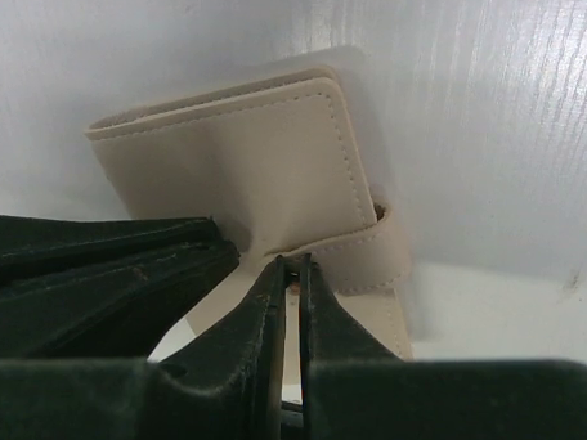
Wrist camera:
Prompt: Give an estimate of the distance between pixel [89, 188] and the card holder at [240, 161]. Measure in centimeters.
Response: about 6.4 centimeters

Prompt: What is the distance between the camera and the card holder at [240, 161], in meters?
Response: about 0.137 meters

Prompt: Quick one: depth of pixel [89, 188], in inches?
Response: about 6.7 inches

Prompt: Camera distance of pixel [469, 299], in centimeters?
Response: about 15.7 centimeters

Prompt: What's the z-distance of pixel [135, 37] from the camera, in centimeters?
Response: about 13.6 centimeters

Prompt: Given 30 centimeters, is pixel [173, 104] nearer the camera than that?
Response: yes

